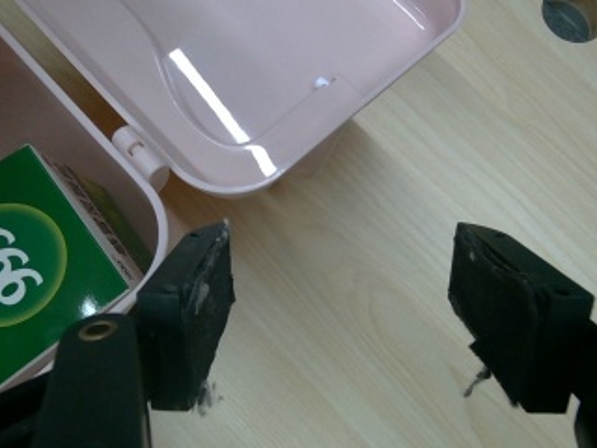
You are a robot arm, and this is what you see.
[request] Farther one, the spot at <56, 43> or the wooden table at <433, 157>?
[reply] the wooden table at <433, 157>
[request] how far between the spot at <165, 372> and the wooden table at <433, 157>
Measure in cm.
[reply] roughly 24.5 cm
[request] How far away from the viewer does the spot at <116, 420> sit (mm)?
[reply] roughly 51 mm
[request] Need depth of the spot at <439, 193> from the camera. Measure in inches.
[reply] roughly 10.7 in
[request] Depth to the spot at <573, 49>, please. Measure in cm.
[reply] roughly 29.3 cm
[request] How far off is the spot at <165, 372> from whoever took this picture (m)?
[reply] roughly 0.072 m
